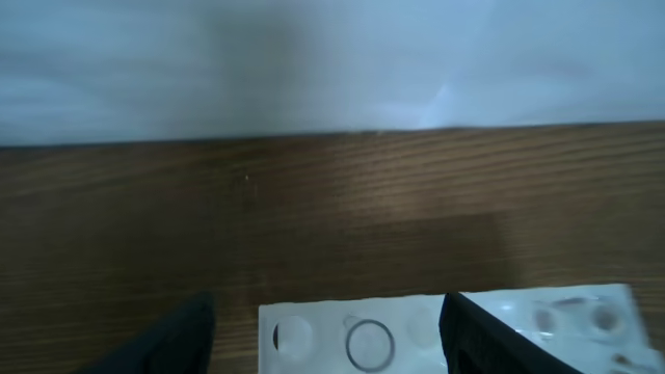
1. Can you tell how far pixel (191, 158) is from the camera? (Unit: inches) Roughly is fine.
About 11 in from the camera.
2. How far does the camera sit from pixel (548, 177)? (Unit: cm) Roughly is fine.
Pixel (548, 177) sits about 28 cm away.
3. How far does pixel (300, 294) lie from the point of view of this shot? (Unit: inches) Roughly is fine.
9 in or so.
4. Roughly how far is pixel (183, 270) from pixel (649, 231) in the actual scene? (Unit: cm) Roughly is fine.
About 37 cm.
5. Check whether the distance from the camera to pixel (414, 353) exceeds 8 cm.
yes
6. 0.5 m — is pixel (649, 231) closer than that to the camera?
yes
